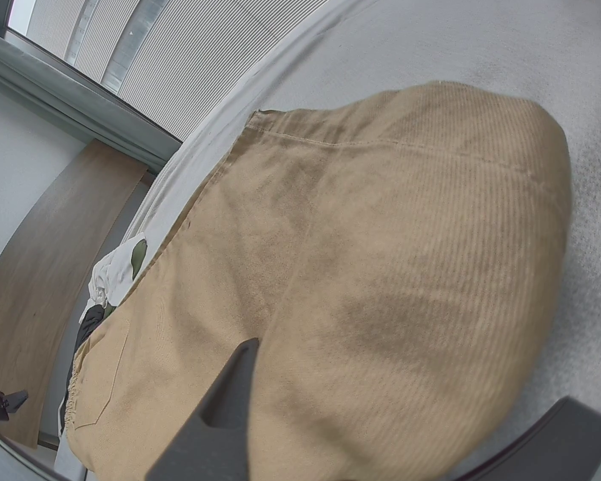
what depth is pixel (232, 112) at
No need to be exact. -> 35 centimetres.
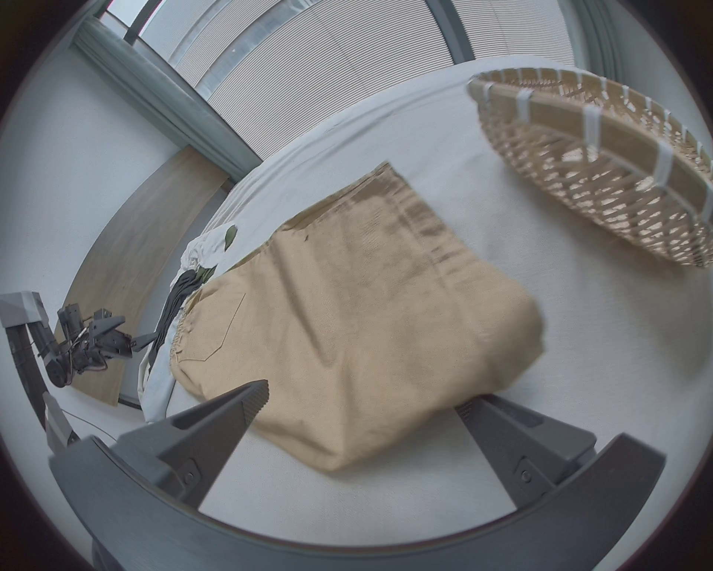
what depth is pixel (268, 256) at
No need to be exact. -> 26 centimetres.
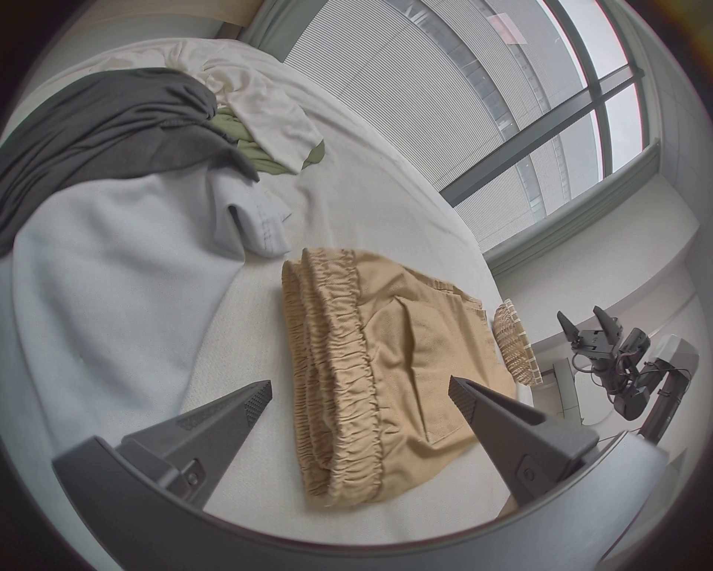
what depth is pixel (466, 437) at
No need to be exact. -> 12 centimetres.
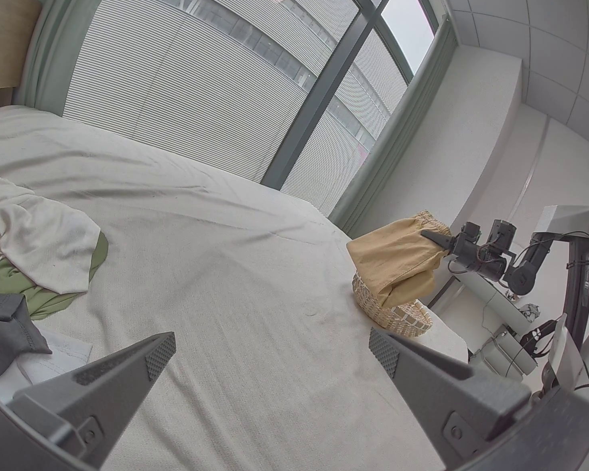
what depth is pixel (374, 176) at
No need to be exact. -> 184 centimetres.
